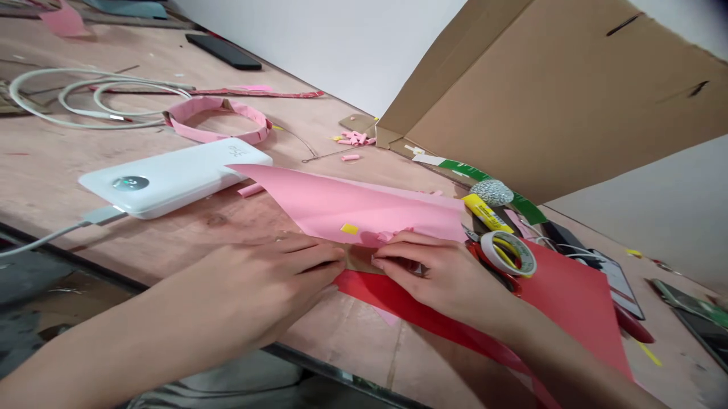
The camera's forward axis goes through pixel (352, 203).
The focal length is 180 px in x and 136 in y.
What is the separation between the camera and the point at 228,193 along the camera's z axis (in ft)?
0.69

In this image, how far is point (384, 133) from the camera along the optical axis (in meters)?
0.41

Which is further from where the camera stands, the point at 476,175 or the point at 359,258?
the point at 476,175

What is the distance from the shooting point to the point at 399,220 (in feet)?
0.87

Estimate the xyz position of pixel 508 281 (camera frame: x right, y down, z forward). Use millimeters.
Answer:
(241, 160, 278)

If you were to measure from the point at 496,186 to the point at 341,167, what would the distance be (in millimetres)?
317

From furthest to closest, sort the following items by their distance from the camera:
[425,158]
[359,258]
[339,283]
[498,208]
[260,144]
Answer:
[498,208] > [425,158] > [260,144] > [359,258] > [339,283]

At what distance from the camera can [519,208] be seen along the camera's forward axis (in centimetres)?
45.2

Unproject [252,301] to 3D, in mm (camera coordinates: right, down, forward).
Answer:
(-57, 75, 104)

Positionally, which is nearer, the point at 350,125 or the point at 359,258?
the point at 359,258

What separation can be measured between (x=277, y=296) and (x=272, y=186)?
0.16m

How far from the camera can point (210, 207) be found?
19.6cm

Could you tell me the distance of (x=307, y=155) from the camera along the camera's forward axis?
0.30 m

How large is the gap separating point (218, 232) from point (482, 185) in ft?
1.51

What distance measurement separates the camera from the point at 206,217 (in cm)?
18.9

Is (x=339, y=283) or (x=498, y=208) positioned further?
(x=498, y=208)

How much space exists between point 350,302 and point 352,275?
0.03 m

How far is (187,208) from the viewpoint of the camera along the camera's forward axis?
0.621 feet

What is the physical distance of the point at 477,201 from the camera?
36.4 centimetres

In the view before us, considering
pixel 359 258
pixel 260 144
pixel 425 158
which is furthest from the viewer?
pixel 425 158

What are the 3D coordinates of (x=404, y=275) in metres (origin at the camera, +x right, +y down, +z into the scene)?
(0.054, 0.097, 0.183)

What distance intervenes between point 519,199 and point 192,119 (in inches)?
26.99

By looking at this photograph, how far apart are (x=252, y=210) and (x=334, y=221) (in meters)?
0.10
